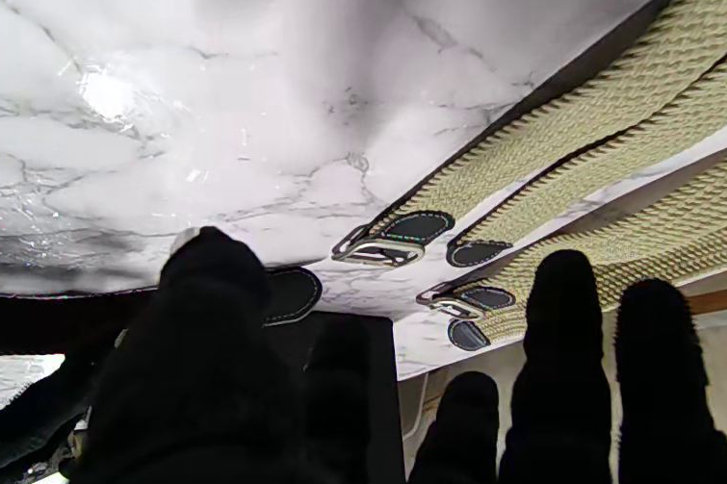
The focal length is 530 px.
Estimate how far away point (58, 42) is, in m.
0.14
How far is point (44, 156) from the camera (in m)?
0.18
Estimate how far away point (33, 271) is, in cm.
26.6
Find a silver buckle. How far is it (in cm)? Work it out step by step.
Pixel: (371, 251)
Edge pixels: (340, 241), (424, 252)
Size in pixels = sqrt((424 - 340)**2 + (252 - 241)**2) = 85 px
Actual size ~ 4.6 cm
Distance = focal length * actual size / size in pixels = 530 * 4.6 / 85 = 28.7 cm
